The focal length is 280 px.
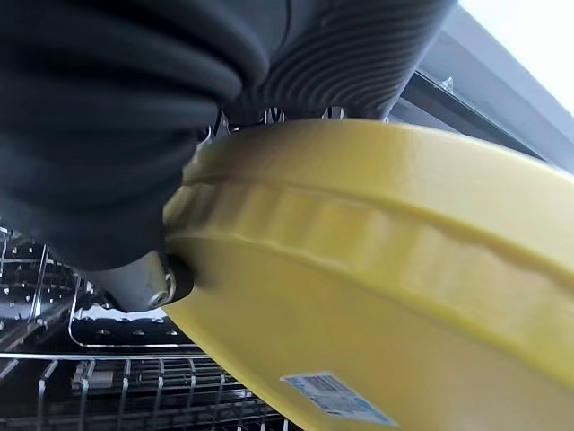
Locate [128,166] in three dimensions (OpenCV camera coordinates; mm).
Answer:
(-27, -12, 52)

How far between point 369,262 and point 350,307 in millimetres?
17

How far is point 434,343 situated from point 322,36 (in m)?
0.072

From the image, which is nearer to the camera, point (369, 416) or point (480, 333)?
point (480, 333)

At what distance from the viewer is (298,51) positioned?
64 mm

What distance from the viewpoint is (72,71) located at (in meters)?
0.040

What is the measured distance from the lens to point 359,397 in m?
0.123

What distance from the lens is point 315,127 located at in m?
0.081

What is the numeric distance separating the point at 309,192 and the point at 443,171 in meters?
0.030

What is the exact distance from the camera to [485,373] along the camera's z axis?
0.211ft

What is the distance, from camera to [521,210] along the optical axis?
0.055m

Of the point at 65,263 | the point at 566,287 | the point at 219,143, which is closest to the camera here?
the point at 566,287

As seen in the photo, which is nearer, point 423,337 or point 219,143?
point 423,337

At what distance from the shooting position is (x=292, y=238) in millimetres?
69

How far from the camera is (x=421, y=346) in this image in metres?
0.069

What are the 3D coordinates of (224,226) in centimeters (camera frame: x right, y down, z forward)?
(-1.4, -0.1, 8.0)

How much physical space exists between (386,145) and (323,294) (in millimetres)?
41

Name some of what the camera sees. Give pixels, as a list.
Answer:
- yellow plate (378, 296)
